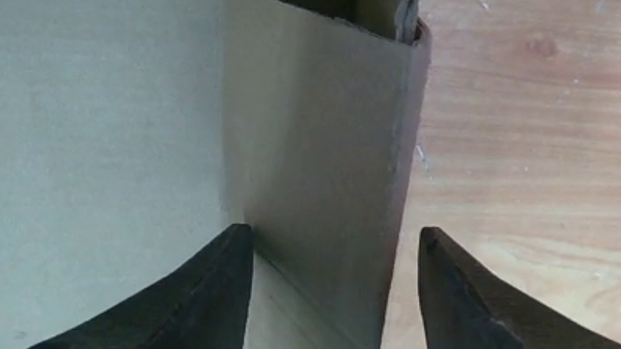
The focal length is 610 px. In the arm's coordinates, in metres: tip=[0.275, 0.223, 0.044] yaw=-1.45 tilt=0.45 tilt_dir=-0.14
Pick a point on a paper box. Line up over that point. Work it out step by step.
Paper box: pixel (133, 32)
Where the gripper would land: (313, 240)
Error right in the picture ~ -0.041 m
Error up in the picture ~ 0.047 m
Picture right, in the arm's axes = (cos(yaw), sin(yaw)) = (cos(-1.45), sin(-1.45)) = (0.121, -0.993)
Picture up, in the arm's axes = (-sin(yaw), cos(yaw)) = (0.993, 0.121)
Move = error right * picture right + error up * picture up = -0.041 * (0.121, -0.993) + 0.047 * (0.993, 0.121) = (0.042, 0.046) m
Target = tip + move = (0.275, 0.223) + (0.042, 0.046) = (0.317, 0.269) m
Distance to move = sqrt(0.042**2 + 0.046**2) = 0.062 m
Lined up before the move (within 0.02 m)? 0.062 >= 0.02, so no
